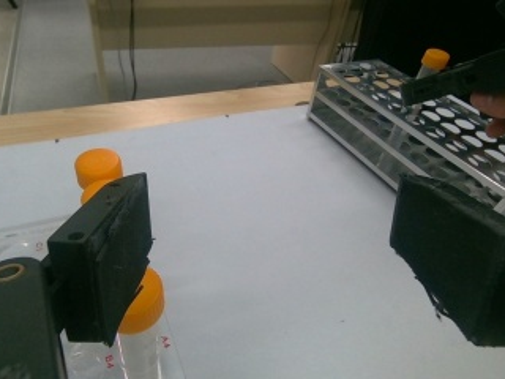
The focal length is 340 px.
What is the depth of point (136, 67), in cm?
209.9
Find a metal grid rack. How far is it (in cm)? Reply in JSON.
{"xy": [433, 142], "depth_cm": 30.7}
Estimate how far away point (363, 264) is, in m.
0.29
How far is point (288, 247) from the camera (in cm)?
29.1
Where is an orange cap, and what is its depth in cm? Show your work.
Position in the image: (147, 307)
Endpoints: (134, 334), (160, 278)
Size in the image = √((160 - 134)² + (334 - 278)²) = 62 px
Physical size ≈ 2.0 cm
Depth = focal length × physical size / size in the image = 340 × 2.0 / 62 = 11.0 cm
